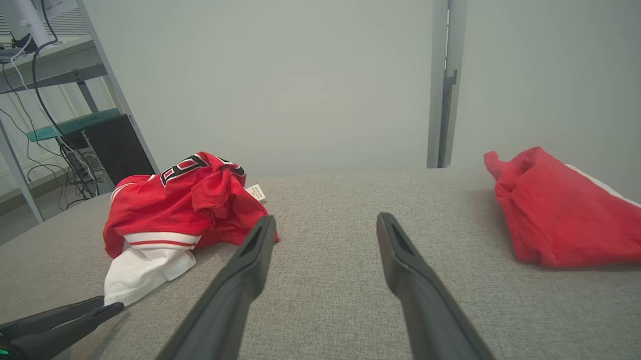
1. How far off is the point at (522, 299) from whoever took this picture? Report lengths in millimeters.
196 millimeters, roughly.
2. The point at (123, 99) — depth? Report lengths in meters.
The point at (123, 99) sits about 0.847 meters away.
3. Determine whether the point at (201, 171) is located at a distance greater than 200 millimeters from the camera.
yes
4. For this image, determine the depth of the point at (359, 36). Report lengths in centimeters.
That's 64.8 centimeters.
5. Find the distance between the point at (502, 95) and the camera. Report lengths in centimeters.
63.8 centimeters from the camera.
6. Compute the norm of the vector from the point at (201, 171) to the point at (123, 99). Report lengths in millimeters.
Straight line: 803 millimeters.
